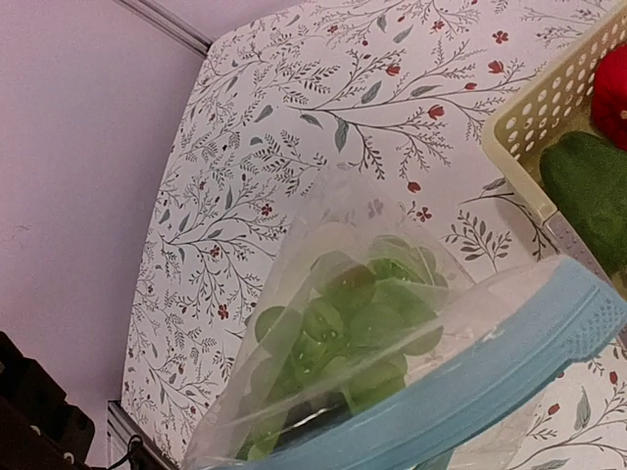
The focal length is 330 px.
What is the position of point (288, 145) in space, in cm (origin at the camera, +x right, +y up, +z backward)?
(-3.0, 9.9, -36.7)

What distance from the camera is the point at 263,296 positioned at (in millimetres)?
338

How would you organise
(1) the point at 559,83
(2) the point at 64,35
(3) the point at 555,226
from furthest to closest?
1. (2) the point at 64,35
2. (1) the point at 559,83
3. (3) the point at 555,226

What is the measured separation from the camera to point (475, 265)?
0.231 meters

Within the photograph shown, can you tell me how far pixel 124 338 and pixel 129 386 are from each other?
0.317 ft

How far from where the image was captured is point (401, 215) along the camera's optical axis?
0.900 ft

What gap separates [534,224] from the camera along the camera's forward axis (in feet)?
0.690

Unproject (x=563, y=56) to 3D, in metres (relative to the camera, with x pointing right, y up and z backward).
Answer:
(0.150, 0.106, -0.142)

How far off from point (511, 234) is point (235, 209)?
0.298 metres

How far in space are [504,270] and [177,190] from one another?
0.447m

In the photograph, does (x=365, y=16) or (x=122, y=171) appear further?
(x=122, y=171)

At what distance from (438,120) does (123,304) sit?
56.3cm

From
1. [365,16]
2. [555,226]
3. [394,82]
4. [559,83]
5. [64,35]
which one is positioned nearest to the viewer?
[555,226]

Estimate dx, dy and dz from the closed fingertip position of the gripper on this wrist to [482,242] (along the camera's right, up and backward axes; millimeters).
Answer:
(125, 45, -138)

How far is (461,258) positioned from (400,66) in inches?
8.02

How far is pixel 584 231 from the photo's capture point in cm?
14.2

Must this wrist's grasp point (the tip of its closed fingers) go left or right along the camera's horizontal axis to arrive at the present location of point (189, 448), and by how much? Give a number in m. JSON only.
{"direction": "left", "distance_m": 0.159}

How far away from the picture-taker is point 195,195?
44.8 centimetres

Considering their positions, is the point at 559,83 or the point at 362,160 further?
the point at 362,160

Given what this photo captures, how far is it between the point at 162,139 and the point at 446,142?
1.684 ft

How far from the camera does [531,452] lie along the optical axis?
16.9cm

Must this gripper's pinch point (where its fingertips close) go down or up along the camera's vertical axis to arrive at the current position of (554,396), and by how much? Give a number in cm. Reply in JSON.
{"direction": "down", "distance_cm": 6.2}

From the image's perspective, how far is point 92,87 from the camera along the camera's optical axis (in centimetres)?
44.2

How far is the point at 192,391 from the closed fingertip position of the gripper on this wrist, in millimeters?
349

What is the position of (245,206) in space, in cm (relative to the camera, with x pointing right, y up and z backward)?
(-8.1, 3.2, -38.4)

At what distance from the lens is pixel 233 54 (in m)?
0.495
